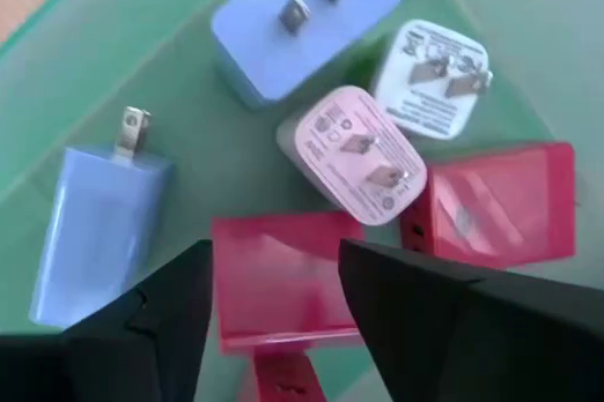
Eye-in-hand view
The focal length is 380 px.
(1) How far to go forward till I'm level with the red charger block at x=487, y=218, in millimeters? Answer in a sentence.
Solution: Along the gripper's pointing direction, the red charger block at x=487, y=218 lies ahead of the fingertips by 30 millimeters.
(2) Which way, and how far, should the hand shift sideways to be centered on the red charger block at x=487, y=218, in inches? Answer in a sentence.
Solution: For the fingers to line up with the red charger block at x=487, y=218, the hand should shift 3.1 inches to the right.
